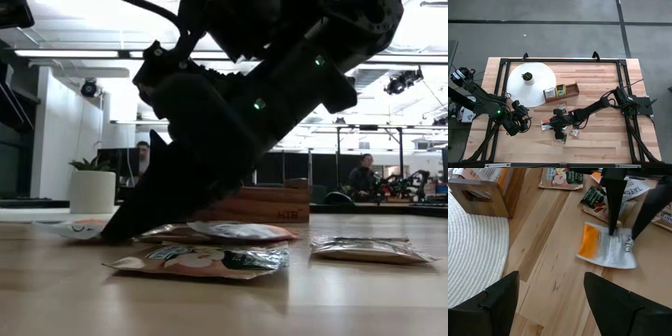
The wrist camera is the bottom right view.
Laterally, the box @ (484, 191) lies away from the gripper tips by 9 centimetres to the left.
The tool-frame vertical offset from the gripper line to the box @ (484, 191) comes out to 6 centimetres up.
